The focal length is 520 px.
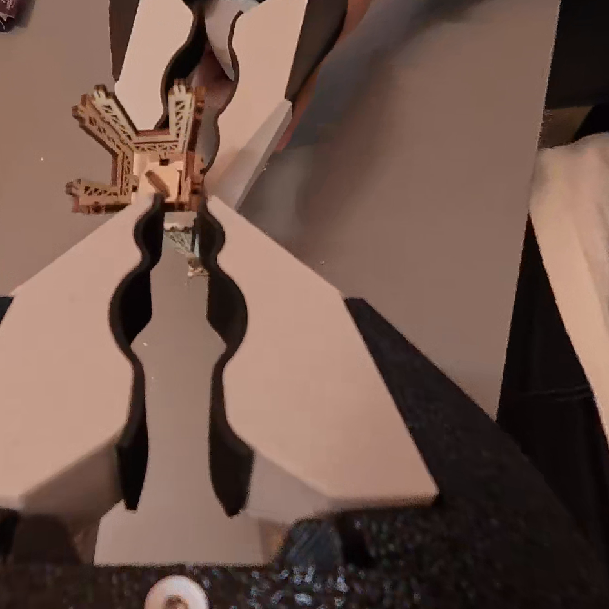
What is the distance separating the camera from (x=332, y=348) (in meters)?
0.09

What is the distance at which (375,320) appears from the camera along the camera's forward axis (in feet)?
0.32

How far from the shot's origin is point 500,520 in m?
0.07

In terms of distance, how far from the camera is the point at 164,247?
0.944ft

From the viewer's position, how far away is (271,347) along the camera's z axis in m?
0.09

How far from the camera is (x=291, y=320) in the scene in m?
0.09

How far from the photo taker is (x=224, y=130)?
18.3cm

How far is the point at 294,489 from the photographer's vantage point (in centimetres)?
7.0

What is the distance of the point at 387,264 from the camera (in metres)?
0.30
